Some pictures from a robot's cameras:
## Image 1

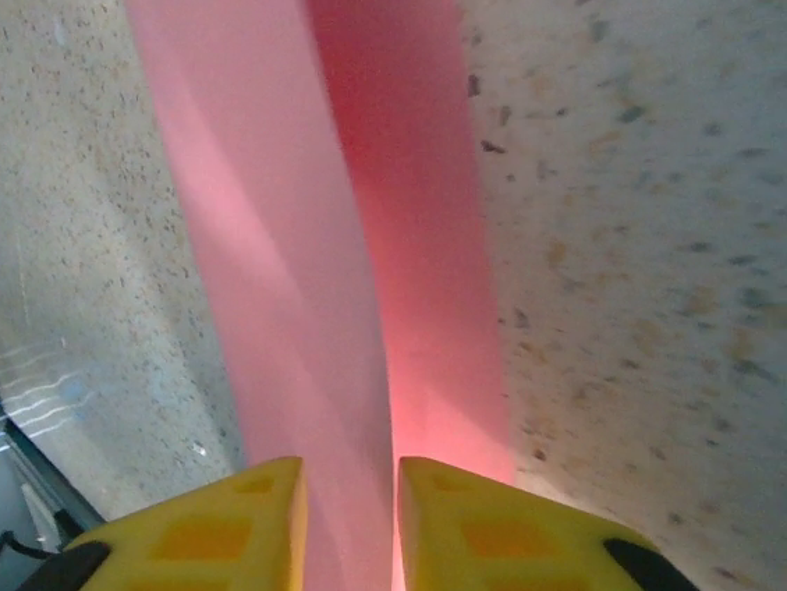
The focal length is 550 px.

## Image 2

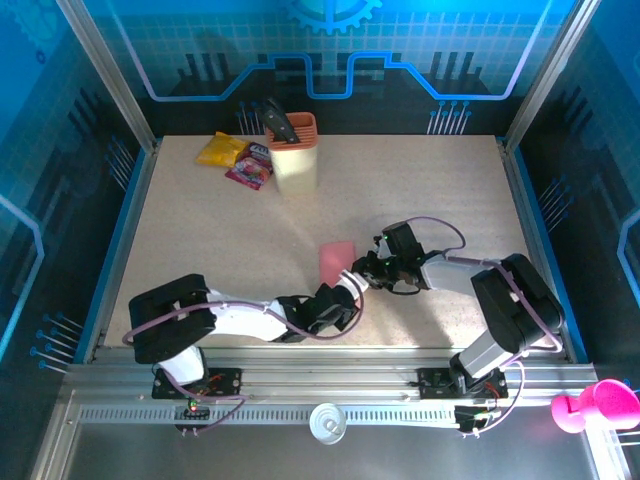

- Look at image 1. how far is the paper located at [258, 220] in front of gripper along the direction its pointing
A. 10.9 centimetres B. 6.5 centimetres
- B. 6.5 centimetres
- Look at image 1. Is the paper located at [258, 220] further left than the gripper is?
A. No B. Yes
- B. Yes
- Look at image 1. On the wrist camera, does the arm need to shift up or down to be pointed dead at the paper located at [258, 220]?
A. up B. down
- A. up
